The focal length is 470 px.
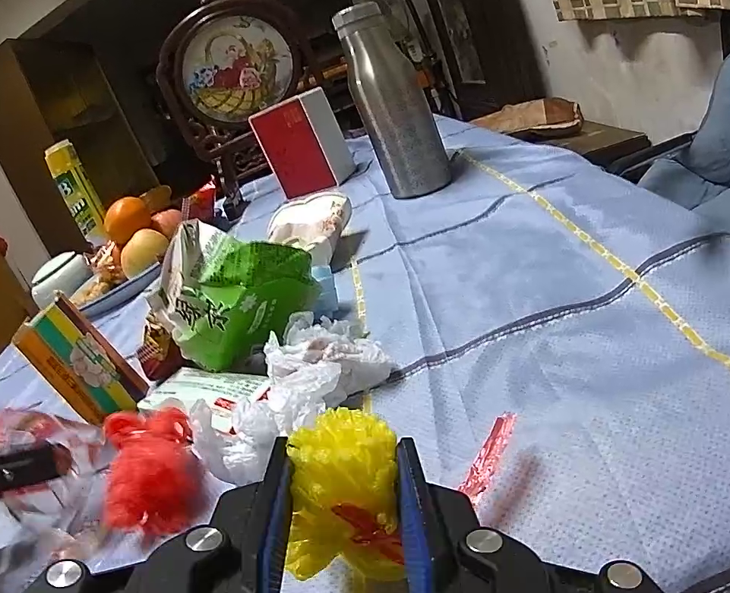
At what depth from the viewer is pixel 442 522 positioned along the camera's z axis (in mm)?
82

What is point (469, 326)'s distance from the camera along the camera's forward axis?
248 mm

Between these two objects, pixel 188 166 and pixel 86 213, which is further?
pixel 188 166

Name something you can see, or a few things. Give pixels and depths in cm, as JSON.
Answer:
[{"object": "yellow bag", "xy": [339, 479], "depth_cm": 11.2}, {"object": "metal bottle", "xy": [398, 111], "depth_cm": 44.8}, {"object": "card box", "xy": [301, 145], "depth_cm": 64.1}, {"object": "table", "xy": [608, 348], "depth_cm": 18.8}]

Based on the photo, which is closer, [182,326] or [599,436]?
[599,436]

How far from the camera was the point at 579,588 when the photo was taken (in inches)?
2.53

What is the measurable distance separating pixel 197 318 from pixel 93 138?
10.447 feet

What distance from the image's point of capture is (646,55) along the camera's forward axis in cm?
101.4

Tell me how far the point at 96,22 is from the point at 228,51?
322.9 centimetres

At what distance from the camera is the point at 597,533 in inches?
4.60

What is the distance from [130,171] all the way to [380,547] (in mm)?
3609

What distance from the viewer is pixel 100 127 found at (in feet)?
9.173

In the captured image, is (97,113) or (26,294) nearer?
(26,294)

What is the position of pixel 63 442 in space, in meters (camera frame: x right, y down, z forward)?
(-0.157, 0.073, 0.197)

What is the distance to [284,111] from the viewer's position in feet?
2.027

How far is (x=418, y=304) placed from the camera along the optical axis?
0.946ft

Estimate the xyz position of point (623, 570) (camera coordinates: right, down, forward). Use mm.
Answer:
(45, 46, 61)

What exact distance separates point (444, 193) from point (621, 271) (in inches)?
9.67
